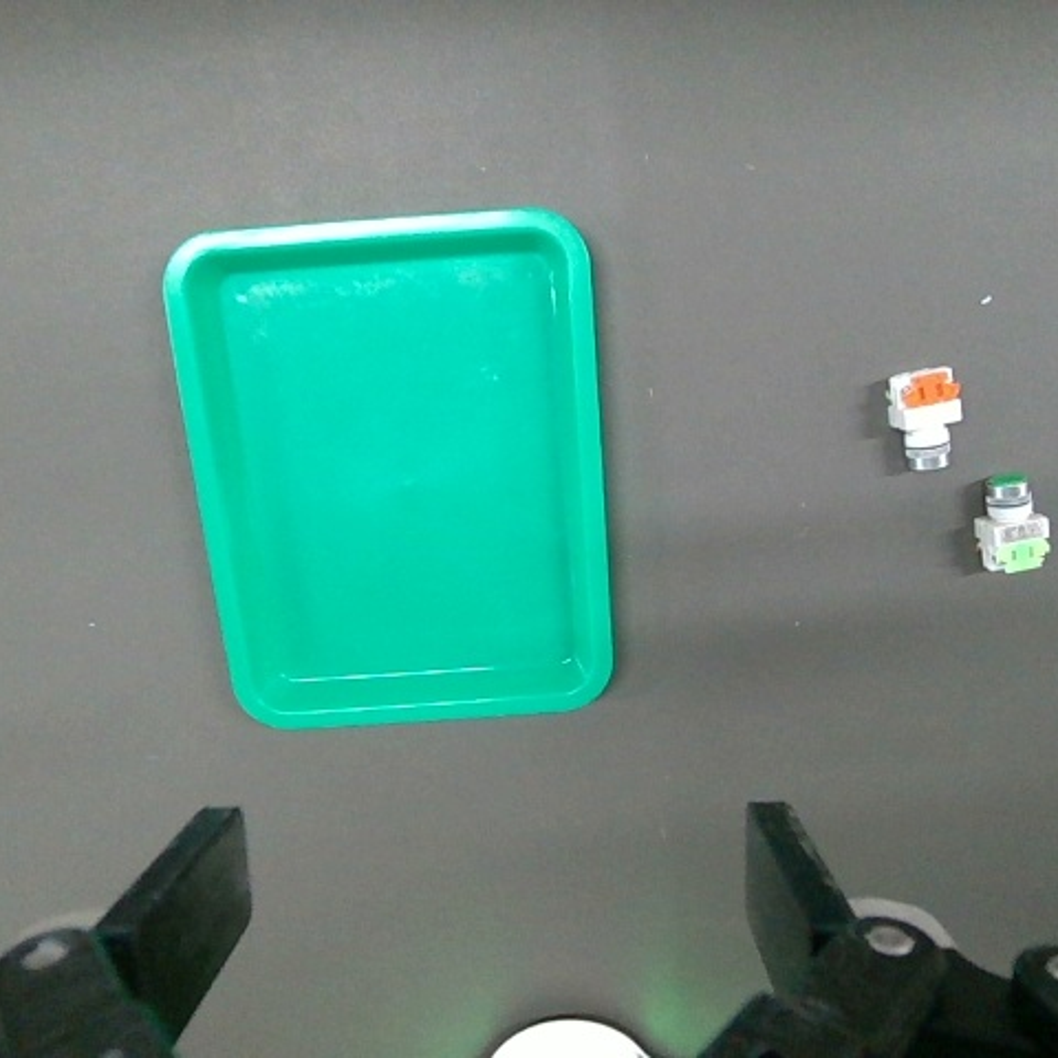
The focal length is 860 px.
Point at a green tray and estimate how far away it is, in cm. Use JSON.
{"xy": [393, 463], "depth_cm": 57.8}
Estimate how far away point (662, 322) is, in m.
0.56
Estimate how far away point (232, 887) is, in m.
0.15
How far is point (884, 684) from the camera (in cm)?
62.5
